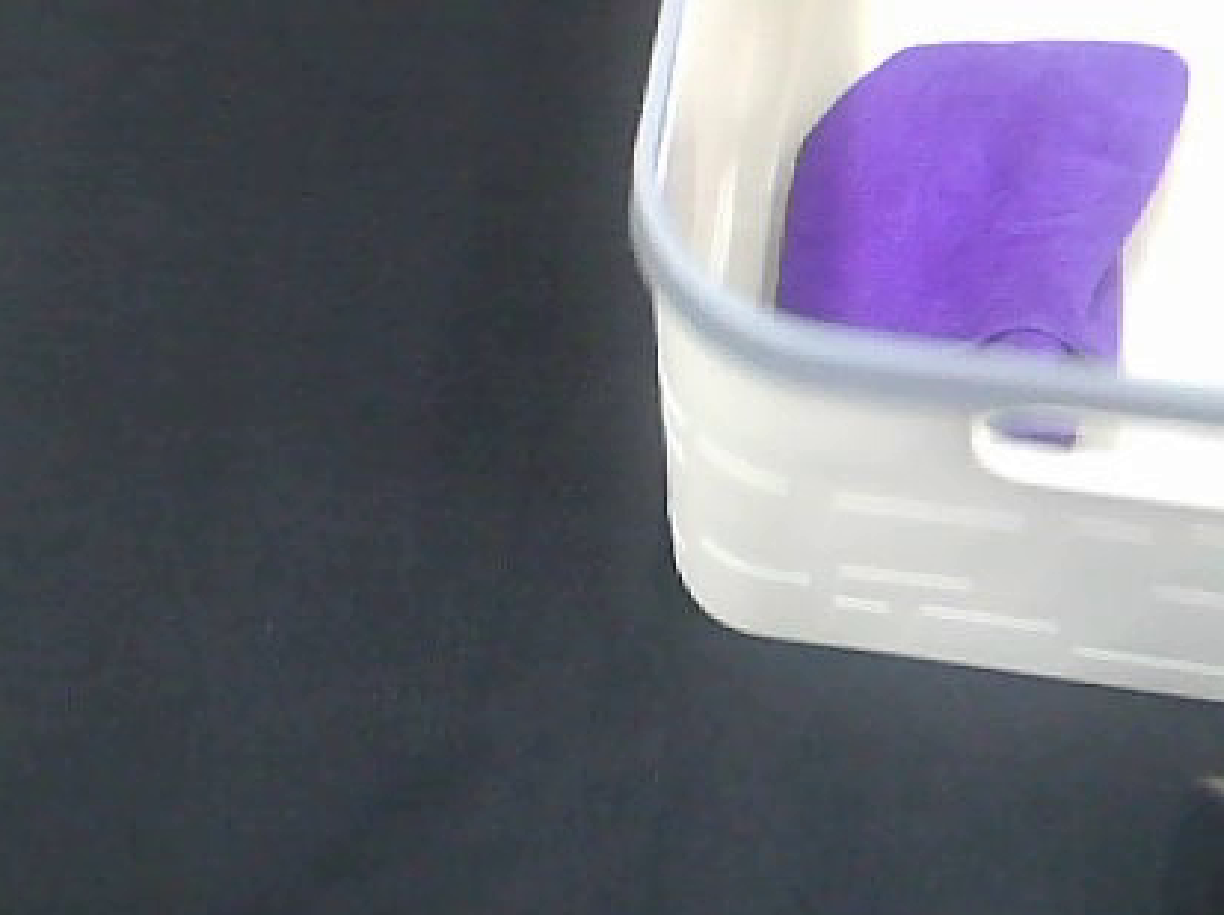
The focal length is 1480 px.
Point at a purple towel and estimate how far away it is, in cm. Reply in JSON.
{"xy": [973, 185], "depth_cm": 50.9}
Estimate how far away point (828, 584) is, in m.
0.420
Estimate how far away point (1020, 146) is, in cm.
51.0
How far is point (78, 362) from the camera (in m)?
0.521
